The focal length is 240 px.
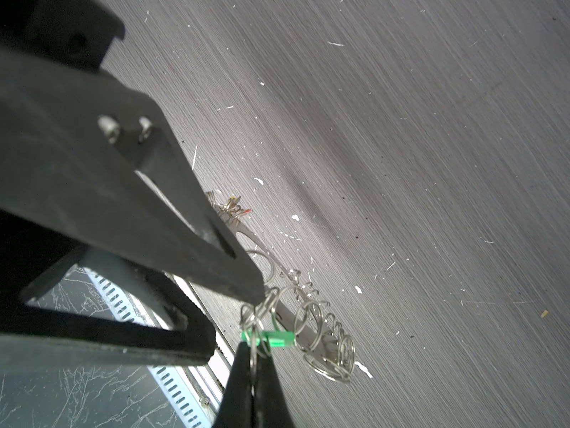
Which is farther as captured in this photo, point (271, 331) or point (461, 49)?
point (461, 49)

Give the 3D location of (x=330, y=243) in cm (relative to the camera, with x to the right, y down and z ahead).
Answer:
(6.4, 4.2, 37.0)

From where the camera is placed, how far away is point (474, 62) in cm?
37.4

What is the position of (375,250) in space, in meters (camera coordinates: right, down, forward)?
(0.129, 0.051, 0.373)

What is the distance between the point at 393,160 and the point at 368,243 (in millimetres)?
118

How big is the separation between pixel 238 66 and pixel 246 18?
65 mm

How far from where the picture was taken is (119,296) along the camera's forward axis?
0.351 m

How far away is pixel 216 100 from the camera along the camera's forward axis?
35.5 cm

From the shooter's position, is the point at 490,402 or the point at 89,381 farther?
the point at 490,402

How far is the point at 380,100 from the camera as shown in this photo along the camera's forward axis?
1.207 feet

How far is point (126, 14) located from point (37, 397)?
60.2cm

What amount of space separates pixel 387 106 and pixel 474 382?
39.4 centimetres

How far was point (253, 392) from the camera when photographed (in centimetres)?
6.5

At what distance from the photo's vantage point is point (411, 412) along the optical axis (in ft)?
1.254

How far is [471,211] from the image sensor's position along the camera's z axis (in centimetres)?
38.0

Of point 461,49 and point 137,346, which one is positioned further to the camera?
point 461,49

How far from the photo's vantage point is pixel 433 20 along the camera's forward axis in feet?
1.211
